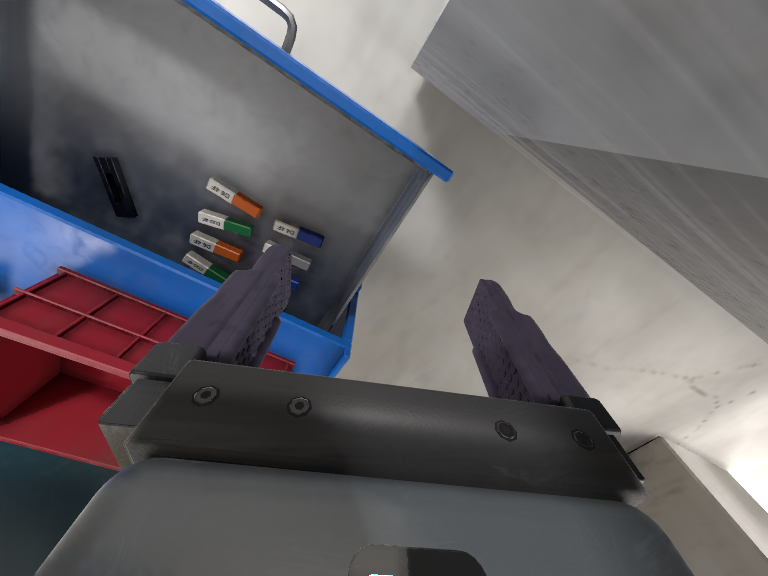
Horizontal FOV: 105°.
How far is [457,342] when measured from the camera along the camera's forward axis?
5.135 ft

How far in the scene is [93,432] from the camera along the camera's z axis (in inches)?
19.10

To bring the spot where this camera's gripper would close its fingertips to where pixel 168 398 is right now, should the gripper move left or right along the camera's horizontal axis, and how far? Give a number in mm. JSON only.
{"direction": "left", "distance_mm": 40}

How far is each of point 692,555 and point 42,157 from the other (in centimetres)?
305.7

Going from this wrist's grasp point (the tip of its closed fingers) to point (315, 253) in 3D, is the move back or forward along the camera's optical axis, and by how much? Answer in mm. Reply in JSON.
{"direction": "forward", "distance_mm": 426}

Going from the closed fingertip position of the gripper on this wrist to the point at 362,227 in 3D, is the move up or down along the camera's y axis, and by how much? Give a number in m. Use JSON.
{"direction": "up", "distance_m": 0.113}

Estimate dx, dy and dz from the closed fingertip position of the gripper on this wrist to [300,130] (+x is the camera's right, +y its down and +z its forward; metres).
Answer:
(-0.134, -0.251, 0.317)

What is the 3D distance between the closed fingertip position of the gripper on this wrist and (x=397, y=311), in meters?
1.315

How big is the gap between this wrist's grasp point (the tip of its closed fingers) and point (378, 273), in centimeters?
120.1

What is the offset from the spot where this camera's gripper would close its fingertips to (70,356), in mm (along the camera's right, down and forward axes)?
(-371, 82, 194)

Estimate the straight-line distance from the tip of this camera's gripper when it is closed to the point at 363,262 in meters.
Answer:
0.385

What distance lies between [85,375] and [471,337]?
702 millimetres

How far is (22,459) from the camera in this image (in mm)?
520

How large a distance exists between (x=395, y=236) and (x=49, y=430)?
1.081 metres

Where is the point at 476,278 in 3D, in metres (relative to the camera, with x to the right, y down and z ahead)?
(0.431, -0.044, 1.367)

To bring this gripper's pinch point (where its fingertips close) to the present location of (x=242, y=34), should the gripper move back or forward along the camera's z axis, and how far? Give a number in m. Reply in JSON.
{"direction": "forward", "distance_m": 0.156}

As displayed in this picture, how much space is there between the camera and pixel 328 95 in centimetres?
33.7

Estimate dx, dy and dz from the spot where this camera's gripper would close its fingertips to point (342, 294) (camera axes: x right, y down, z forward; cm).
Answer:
(-8.1, 1.3, 42.0)

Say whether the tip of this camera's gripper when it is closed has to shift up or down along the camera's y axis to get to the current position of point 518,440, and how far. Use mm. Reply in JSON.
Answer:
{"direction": "down", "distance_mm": 32}

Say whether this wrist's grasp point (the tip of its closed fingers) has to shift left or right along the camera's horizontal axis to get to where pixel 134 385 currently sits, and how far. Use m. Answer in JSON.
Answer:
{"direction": "left", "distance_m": 0.056}
